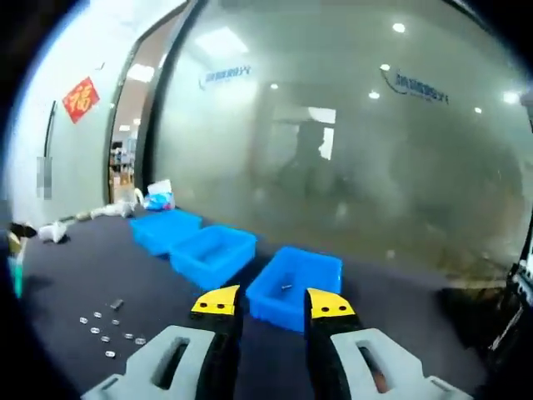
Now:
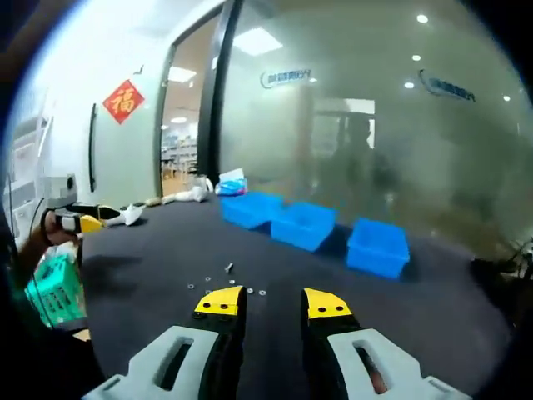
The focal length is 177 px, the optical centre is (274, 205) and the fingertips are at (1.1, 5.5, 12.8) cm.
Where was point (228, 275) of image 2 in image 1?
[115, 313]
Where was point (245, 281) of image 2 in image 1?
[130, 323]
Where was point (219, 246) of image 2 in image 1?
[118, 276]
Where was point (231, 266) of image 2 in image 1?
[121, 303]
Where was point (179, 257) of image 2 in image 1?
[81, 286]
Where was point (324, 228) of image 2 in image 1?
[239, 258]
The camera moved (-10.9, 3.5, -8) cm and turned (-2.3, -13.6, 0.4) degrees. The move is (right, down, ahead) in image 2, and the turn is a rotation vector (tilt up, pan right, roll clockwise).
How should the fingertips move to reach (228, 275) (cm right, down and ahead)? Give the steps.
Match in image 1: (115, 313)
Lens distortion: too large to triangulate
Depth ~ 26.4 cm
Right of the camera ~ -7.5 cm
Down from the camera ~ 11.3 cm
From the fingertips = (right, down, depth) - fingertips = (-7.5, 11.3, 26.4) - (1.1, 5.5, 12.8) = (-8.6, 5.8, 13.6) cm
Is that point where the fingertips would close? no
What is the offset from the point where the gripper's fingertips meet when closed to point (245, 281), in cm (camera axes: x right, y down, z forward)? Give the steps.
Match in image 1: (130, 323)
Lens distortion: too large to triangulate
Depth ~ 25.6 cm
Right of the camera ~ -4.6 cm
Down from the camera ~ 11.9 cm
From the fingertips = (right, down, depth) - fingertips = (-4.6, 11.9, 25.6) - (1.1, 5.5, 12.8) = (-5.7, 6.4, 12.8) cm
Is that point where the fingertips would close? no
